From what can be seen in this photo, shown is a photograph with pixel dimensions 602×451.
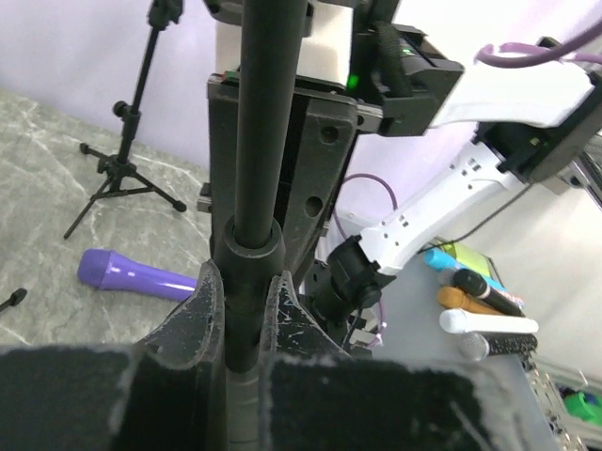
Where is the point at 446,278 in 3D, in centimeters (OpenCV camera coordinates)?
(29.7, 10.9, 85.6)

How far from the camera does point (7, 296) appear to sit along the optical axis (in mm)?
428

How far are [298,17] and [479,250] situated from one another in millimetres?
1120

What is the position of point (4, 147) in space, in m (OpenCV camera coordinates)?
(-0.431, -0.113, 0.556)

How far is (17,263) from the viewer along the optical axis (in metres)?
0.457

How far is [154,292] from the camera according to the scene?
504 mm

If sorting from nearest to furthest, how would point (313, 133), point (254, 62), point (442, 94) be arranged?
point (254, 62) → point (313, 133) → point (442, 94)

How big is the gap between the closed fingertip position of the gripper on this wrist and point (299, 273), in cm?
6.3

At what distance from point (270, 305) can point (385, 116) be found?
0.203 meters

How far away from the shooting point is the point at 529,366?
32.59 inches

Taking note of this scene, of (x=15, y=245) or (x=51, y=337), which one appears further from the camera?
(x=15, y=245)

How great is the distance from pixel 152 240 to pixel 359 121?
47.0 centimetres

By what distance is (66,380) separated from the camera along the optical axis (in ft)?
0.100

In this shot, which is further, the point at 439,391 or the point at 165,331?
the point at 165,331

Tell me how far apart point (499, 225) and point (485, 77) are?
87.4cm

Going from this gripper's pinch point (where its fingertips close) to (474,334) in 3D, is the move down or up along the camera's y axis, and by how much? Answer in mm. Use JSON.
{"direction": "down", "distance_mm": 178}

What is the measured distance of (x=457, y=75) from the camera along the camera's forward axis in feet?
0.942

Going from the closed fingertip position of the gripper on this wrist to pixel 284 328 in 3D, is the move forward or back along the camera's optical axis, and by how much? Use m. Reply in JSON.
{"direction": "back", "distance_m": 0.060}

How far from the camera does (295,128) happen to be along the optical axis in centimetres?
18.2

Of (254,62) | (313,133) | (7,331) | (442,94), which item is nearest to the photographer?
(254,62)

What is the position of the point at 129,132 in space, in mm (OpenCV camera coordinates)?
(-226, -123, 517)

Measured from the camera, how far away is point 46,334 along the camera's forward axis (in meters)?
0.422

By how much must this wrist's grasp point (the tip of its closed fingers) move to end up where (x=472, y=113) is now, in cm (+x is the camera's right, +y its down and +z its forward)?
(15.8, -11.1, 19.6)

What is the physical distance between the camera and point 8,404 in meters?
0.029

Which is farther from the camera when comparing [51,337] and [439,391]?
[51,337]

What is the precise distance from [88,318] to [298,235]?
385 mm

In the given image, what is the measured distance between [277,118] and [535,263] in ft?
4.372
